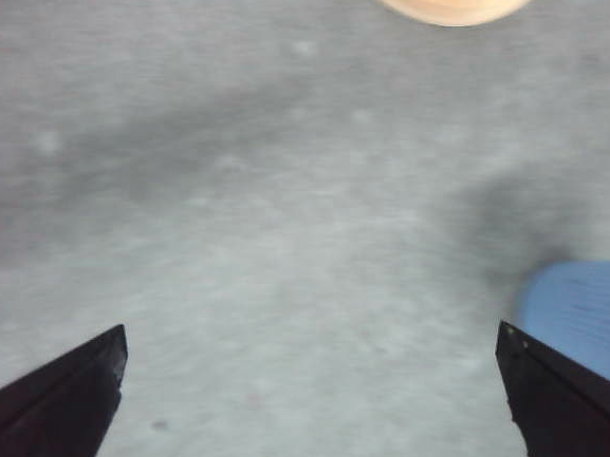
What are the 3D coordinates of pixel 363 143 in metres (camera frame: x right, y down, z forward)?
(0.031, -0.045, 0.251)

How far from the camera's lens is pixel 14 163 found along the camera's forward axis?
212mm

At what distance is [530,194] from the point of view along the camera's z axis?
27.7cm

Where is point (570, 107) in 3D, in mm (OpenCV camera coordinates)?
(156, -72, 281)

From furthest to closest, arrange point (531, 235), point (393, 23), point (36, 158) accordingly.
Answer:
point (531, 235) > point (393, 23) > point (36, 158)

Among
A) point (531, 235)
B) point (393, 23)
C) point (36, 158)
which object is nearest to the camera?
point (36, 158)

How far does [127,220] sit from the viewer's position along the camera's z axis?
225 millimetres

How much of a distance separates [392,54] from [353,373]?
17.0 centimetres

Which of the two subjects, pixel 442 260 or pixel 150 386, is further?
pixel 442 260

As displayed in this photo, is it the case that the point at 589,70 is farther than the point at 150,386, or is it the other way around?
the point at 589,70

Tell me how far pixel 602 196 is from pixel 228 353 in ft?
0.780

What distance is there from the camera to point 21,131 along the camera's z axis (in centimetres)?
21.3

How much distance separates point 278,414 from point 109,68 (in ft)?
0.609

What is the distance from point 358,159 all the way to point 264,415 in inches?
5.49

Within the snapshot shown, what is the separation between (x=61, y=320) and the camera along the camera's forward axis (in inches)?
8.64

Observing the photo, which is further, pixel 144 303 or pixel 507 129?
pixel 507 129

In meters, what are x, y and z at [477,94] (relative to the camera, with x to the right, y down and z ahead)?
(0.096, -0.075, 0.266)

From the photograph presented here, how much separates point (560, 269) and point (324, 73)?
172 millimetres

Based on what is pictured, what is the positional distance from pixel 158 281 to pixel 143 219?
3.0 cm

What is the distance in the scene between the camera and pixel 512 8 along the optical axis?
0.856ft

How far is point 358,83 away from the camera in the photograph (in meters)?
0.249

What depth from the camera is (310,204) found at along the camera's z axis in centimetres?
24.6

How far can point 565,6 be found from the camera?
10.91 inches
